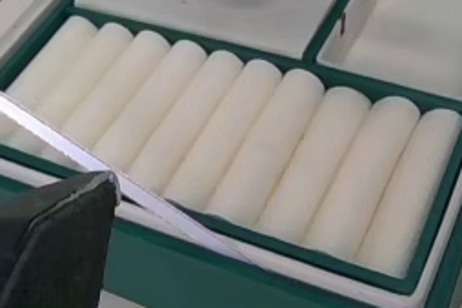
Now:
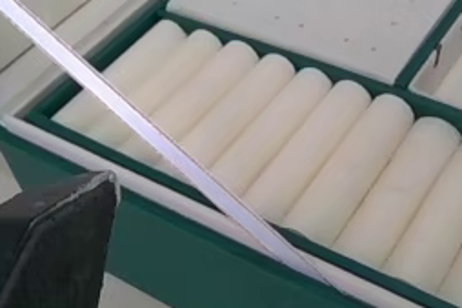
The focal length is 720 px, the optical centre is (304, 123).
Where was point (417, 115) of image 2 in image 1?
[327, 87]
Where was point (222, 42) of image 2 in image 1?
[133, 33]
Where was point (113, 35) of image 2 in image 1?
[24, 38]
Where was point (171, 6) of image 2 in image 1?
[79, 1]
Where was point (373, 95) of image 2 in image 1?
[283, 71]
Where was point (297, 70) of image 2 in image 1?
[208, 54]
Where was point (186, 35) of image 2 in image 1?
[97, 30]
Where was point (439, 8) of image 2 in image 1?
out of view
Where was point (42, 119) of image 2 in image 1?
out of view
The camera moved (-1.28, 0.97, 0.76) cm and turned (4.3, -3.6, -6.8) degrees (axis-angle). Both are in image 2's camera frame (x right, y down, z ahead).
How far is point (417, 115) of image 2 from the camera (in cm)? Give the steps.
Same point in image 1: (327, 87)
Lens distortion: small
Without the rotation = (327, 87) rotated by (-4.3, 3.6, 6.8) degrees = (373, 147)
Shift in x = 373 - 417 = -44 px
Pixels from centre = 373 - 304 = 69 px
Depth = (focal length * move right - pixels from centre * move ahead) / shift = (720 * (-1.28) - 69 * 0.76) / (-44) = (-921.6 - 52.44) / (-44) = -974.04 / (-44) = 22.1 cm
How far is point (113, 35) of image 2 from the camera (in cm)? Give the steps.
Same point in image 1: (24, 38)
Lens distortion: small
Without the rotation = (24, 38) rotated by (-4.3, 3.6, 6.8) degrees = (85, 65)
Shift in y = 65 - 35 = 30 px
Pixels from centre = 65 - 123 = -58 px
Depth = (focal length * move down - pixels from centre * move ahead) / shift = (720 * 0.97 - (-58) * 0.76) / 30 = (698.4 - (-44.08)) / 30 = 742.48 / 30 = 24.7 cm
